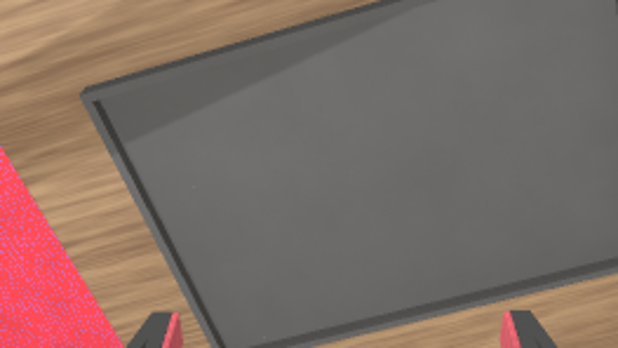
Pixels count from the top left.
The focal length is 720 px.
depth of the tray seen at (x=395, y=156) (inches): 17.8
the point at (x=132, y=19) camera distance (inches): 16.4
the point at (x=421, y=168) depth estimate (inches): 17.9
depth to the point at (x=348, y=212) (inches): 18.6
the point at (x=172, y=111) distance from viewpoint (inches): 17.3
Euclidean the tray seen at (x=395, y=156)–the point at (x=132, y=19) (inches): 6.9
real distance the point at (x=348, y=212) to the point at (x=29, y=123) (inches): 8.0
